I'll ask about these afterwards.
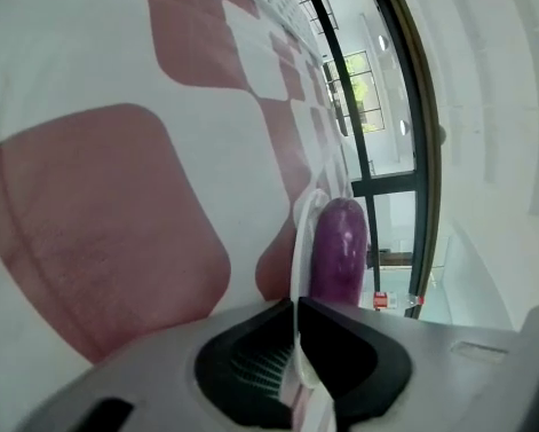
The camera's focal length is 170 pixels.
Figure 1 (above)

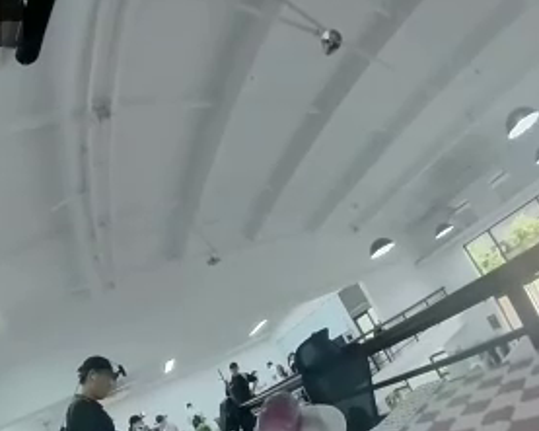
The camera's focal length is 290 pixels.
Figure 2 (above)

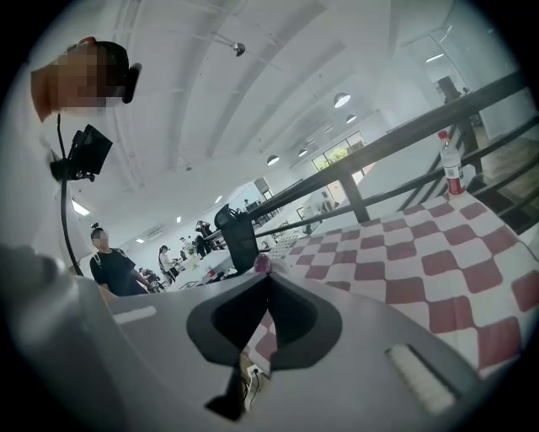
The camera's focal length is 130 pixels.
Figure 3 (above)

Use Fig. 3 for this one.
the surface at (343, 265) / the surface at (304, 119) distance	5.885 m
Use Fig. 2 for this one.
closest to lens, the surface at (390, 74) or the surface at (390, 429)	the surface at (390, 429)
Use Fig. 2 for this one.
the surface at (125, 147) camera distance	3.294 m
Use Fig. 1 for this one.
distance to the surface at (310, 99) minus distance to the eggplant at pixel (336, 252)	0.085 m
